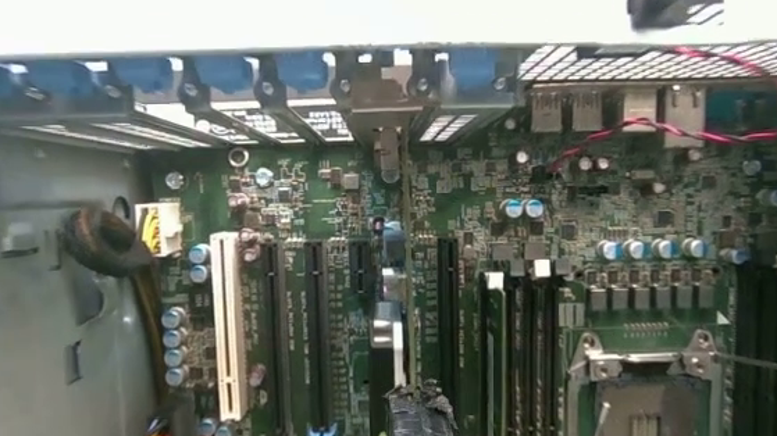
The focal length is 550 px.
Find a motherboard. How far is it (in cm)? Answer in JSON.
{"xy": [508, 272], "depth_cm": 24.6}
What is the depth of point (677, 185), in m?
0.26
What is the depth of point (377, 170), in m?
0.26
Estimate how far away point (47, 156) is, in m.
0.19
